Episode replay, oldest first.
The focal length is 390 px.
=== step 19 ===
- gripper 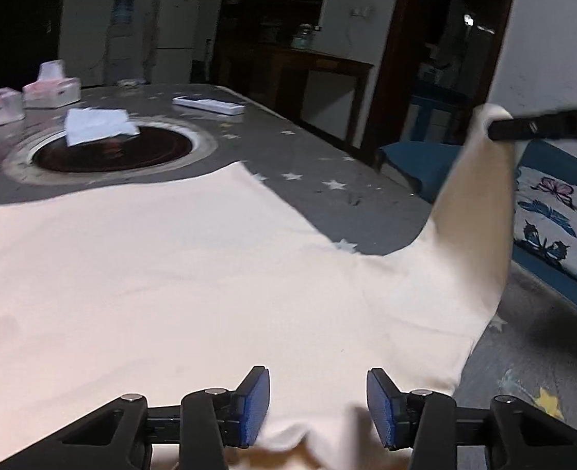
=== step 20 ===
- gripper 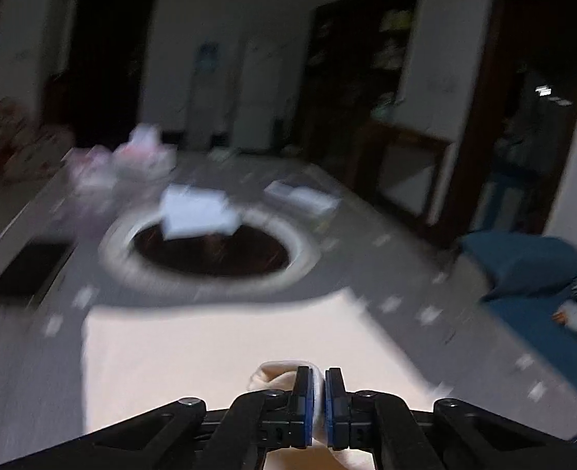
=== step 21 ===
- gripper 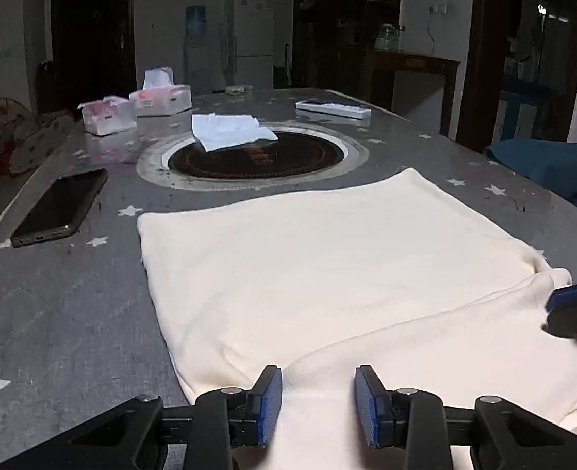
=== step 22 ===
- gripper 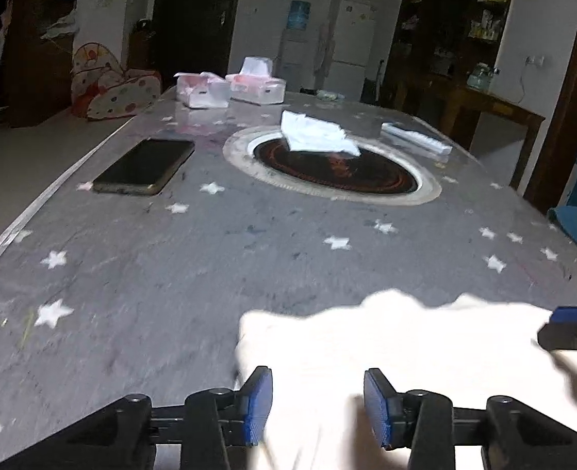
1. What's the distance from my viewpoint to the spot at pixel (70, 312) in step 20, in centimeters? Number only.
34.8
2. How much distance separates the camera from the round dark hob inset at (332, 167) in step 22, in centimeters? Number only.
52.7
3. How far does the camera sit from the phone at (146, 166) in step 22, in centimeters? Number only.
41.3
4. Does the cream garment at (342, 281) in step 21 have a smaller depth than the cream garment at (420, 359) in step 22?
no
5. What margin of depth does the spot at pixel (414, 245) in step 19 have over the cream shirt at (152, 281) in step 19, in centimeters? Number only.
4.9
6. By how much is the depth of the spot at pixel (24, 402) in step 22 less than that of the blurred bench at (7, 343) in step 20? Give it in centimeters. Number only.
13.4
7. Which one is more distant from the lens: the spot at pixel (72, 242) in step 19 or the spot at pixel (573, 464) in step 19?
spot at pixel (72, 242) in step 19
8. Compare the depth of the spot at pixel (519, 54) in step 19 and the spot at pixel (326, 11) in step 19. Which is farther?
spot at pixel (326, 11) in step 19
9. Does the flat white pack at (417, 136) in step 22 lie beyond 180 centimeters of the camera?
no
